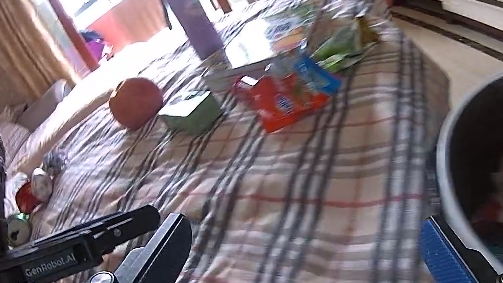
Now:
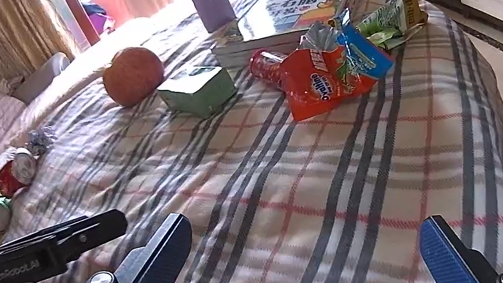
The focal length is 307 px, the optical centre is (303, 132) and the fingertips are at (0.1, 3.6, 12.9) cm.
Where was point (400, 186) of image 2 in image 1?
[341, 176]
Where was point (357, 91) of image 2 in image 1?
[314, 105]
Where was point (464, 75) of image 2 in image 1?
[403, 85]
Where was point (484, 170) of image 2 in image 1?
[406, 159]
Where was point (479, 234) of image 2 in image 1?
[395, 208]
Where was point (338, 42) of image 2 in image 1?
[294, 68]
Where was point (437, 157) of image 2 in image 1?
[370, 152]
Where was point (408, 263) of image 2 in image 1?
[343, 233]
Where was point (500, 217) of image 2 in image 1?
[413, 195]
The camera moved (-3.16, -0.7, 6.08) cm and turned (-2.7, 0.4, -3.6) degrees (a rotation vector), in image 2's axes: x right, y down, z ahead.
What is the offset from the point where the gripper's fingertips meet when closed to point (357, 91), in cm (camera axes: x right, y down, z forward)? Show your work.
Match in image 1: (314, 105)
Lens distortion: small
With the camera's turn undone = (314, 105) rotated by (2.7, -0.4, 3.6) degrees = (314, 91)
Parallax in x = 314 − 357 = -43 px
Pixels from centre = 314 − 303 = 11 px
Depth = (focal length × move right − pixels from centre × move ahead) / parallax = (307 × (-3.16) − 11 × 6.08) / (-43) = (-970.12 − 66.88) / (-43) = -1037 / (-43) = 24.1 cm
Right of the camera = (x − centre x) × depth / focal length = (357 − 303) × 24.1 / 307 = 4.2 cm
Down from the camera = (y − centre y) × depth / focal length = (91 − 132) × 24.1 / 307 = -3.2 cm
From the fingertips = (right, down, depth) − fingertips = (4.2, -3.2, 24.1) − (0.1, 3.6, 12.9) = (4.1, -6.8, 11.2) cm
Would the fingertips close on that exact spot? no
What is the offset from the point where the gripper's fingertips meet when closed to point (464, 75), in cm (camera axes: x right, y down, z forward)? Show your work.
Match in image 1: (403, 85)
Lens distortion: too large to triangulate
Depth by eye ≈ 21.9 cm
Right of the camera ≈ 12.9 cm
Down from the camera ≈ -4.5 cm
From the fingertips = (right, down, depth) − fingertips = (12.9, -4.5, 21.9) − (0.1, 3.6, 12.9) = (12.8, -8.1, 9.0) cm
Would the fingertips close on that exact spot? no
